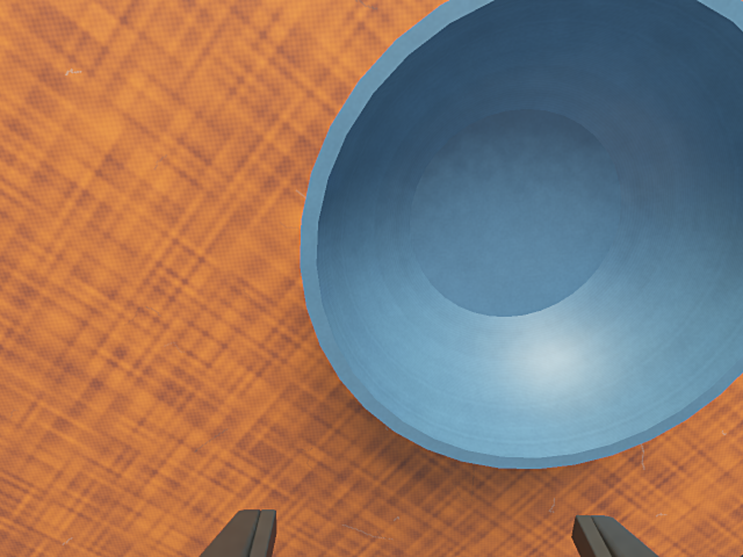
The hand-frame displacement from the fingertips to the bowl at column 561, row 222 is 4 cm right, 3 cm up and 6 cm forward.
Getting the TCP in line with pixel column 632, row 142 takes 5 cm right and 5 cm up.
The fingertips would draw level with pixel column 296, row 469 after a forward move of 6 cm.
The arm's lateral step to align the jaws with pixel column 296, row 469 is 3 cm left.
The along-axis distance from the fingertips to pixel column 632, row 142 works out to 6 cm.
